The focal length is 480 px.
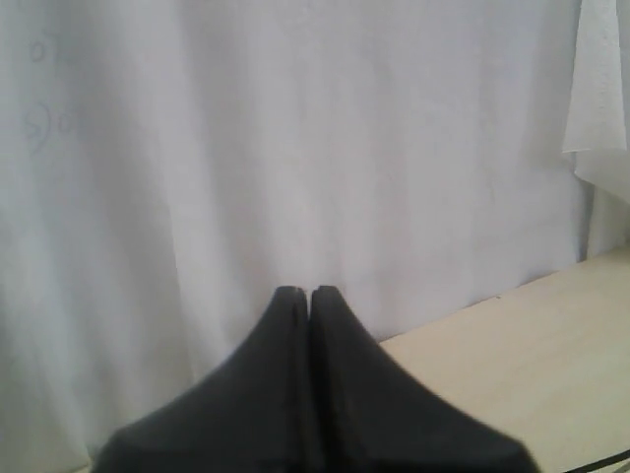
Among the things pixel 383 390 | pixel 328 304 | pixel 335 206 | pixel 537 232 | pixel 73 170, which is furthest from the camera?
pixel 537 232

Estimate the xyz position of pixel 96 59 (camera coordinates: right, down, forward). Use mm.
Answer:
(-218, -156, 492)

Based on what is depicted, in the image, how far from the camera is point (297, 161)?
2.046 ft

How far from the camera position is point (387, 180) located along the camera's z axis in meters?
0.694

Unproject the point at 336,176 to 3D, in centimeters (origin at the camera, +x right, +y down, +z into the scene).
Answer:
(3.1, -5.1, 65.5)

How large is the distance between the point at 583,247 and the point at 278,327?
3.276 feet

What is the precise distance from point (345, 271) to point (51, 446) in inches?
16.46

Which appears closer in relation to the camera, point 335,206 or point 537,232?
point 335,206

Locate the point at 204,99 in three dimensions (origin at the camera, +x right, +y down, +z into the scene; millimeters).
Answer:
(-123, -131, 550)

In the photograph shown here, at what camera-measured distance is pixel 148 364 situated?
601 mm

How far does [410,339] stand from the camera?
2.500 feet

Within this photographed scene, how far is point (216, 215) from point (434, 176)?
33.7 centimetres

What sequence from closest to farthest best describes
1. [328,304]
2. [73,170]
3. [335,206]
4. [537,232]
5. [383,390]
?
[383,390], [328,304], [73,170], [335,206], [537,232]

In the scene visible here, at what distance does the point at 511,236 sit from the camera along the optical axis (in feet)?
2.753

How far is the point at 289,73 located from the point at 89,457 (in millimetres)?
523

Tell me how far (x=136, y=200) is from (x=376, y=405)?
525 mm

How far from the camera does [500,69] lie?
0.733 meters

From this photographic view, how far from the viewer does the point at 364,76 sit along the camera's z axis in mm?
632

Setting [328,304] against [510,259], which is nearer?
[328,304]

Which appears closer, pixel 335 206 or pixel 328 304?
pixel 328 304

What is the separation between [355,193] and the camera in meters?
0.677

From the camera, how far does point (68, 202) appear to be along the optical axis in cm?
51.6

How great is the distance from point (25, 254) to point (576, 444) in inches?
24.27
